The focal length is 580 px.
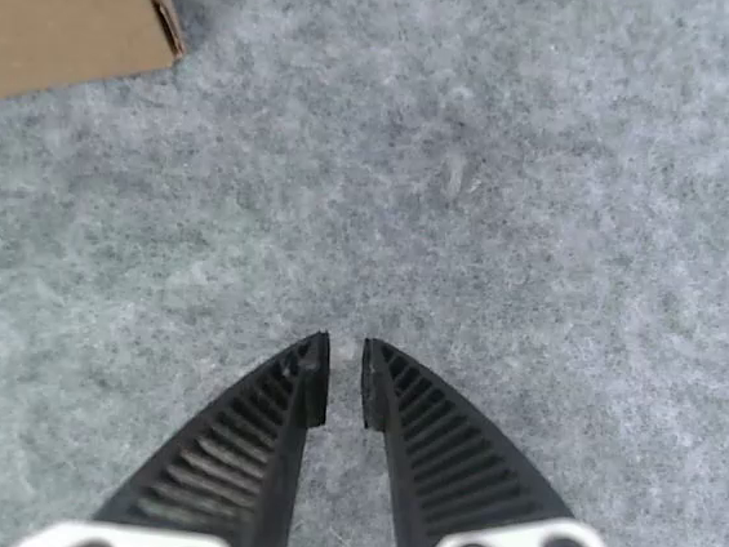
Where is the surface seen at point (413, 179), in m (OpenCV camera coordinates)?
(0.016, -0.031, 0.191)

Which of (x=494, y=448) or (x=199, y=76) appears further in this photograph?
(x=199, y=76)

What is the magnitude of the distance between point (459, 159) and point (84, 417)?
0.465 ft

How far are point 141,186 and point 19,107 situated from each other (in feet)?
0.141

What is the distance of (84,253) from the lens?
0.182 meters

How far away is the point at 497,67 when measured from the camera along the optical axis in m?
0.195

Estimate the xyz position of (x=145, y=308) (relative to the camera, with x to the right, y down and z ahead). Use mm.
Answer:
(-67, 11, 183)

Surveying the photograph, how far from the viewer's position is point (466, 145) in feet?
0.632

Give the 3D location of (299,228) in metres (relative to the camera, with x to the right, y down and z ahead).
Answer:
(-0.021, -0.014, 0.188)

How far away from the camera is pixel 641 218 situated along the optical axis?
0.639ft

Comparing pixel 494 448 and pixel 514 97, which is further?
pixel 514 97

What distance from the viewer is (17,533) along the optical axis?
175 millimetres

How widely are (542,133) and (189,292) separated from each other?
12.7 centimetres

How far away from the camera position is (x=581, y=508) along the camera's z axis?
0.188m

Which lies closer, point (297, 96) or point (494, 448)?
point (494, 448)

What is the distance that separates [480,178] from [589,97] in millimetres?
48

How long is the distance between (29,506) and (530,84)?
0.205 metres

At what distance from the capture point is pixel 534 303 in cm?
19.1

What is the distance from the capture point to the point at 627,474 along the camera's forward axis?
0.625 feet

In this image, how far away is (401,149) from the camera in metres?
0.191

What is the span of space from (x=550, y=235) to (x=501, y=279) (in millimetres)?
23
